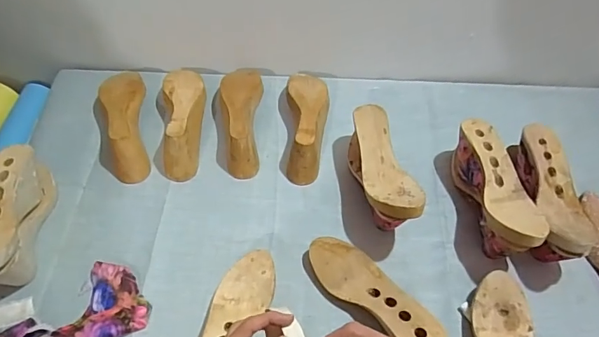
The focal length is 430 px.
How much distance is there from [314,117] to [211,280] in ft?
1.107

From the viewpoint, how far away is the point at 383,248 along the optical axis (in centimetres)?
74.6

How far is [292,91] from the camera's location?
849 mm

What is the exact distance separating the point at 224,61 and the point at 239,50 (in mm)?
45

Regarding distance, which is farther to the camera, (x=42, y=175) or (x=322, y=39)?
(x=322, y=39)

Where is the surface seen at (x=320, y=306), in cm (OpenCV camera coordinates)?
(3.4, 21.7, 68.6)

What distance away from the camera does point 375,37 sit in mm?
1027

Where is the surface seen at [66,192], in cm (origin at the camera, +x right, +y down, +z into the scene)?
(-41.6, 4.4, 77.5)

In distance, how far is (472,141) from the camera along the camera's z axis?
29.06 inches

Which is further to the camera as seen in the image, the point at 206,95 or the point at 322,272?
the point at 206,95

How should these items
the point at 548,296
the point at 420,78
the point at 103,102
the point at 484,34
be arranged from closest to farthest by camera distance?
1. the point at 548,296
2. the point at 103,102
3. the point at 484,34
4. the point at 420,78

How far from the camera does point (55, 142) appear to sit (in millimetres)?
826

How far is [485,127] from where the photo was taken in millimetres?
762

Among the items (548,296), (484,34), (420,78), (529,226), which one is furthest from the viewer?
(420,78)

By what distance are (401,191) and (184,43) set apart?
2.063 feet

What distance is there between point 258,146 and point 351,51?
0.385 meters

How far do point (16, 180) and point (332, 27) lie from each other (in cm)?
72.9

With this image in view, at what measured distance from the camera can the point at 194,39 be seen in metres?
1.016

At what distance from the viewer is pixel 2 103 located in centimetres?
96.5

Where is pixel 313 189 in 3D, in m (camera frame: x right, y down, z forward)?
(0.027, 0.038, 0.807)

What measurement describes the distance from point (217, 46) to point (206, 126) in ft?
0.912

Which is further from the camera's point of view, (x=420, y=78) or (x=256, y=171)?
(x=420, y=78)

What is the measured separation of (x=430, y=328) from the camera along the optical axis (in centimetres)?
59.5
